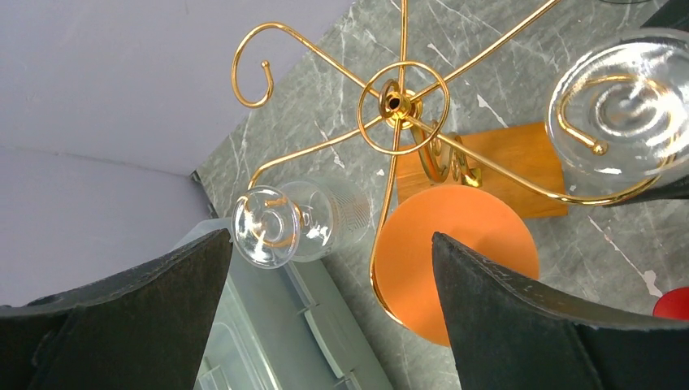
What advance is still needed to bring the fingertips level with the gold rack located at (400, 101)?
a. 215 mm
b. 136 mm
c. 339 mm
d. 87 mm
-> d. 87 mm
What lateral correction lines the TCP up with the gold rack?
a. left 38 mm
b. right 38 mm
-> b. right 38 mm
